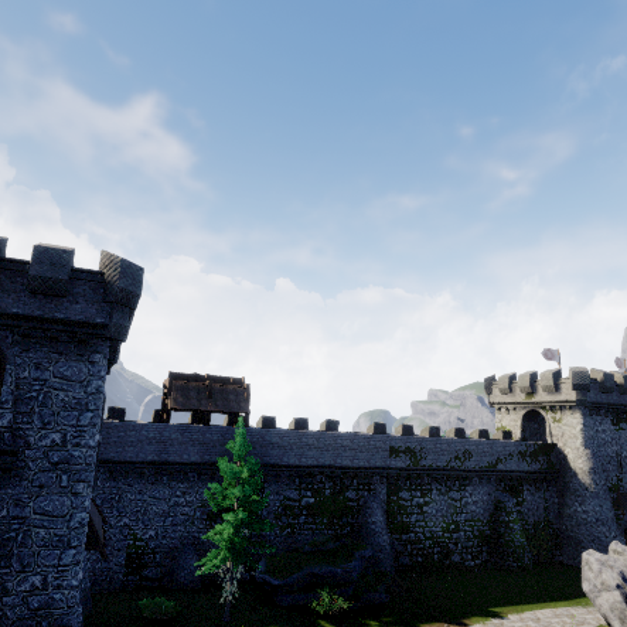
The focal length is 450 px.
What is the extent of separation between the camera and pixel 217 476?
3167 cm

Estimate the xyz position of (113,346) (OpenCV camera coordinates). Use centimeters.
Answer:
(-849, 142, 1818)

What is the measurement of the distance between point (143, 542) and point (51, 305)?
20035 millimetres

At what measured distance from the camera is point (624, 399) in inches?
1815

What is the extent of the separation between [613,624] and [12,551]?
22995 millimetres

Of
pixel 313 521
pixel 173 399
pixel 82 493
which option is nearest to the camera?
pixel 82 493

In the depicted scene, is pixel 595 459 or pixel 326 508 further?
pixel 595 459

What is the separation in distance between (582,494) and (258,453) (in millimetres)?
29495

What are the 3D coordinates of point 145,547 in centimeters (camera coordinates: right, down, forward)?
(-1136, 1572, 2864)

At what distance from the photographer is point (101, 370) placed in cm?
1713

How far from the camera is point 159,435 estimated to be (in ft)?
98.5

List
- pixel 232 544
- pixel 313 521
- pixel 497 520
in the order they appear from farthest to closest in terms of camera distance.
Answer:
1. pixel 497 520
2. pixel 313 521
3. pixel 232 544

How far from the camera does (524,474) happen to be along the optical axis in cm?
4327

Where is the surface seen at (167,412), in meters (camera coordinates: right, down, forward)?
(-10.64, 7.24, 31.39)

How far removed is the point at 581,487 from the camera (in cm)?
4266

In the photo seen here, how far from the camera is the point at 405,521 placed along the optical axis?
123ft

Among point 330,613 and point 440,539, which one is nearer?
point 330,613

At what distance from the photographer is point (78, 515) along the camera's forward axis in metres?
15.7

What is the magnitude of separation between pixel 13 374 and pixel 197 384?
61.3 feet

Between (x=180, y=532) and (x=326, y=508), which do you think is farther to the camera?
(x=326, y=508)

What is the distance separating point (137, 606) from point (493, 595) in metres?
23.7

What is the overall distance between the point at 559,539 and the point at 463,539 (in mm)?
10905

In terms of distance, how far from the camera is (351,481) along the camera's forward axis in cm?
3618
